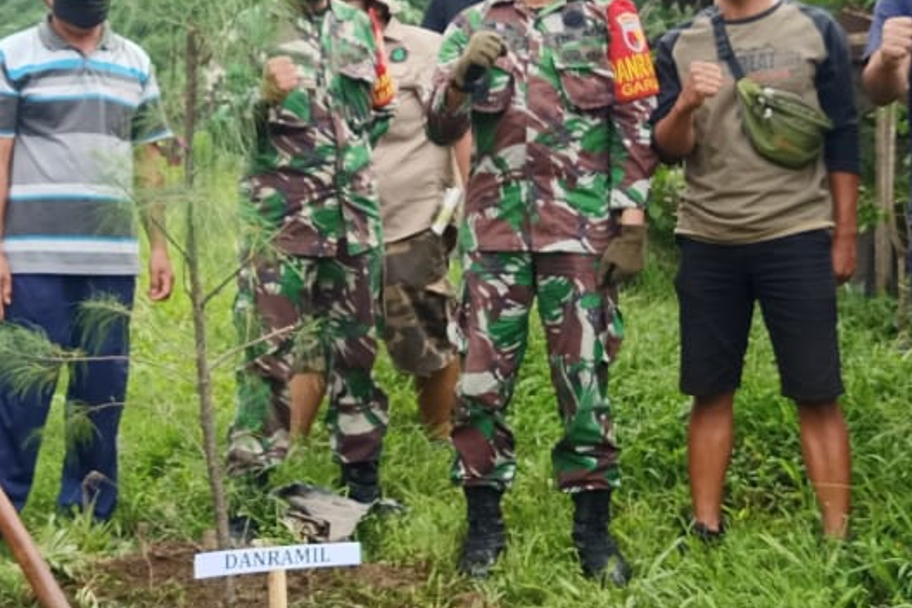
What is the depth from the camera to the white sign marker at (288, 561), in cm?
291.2
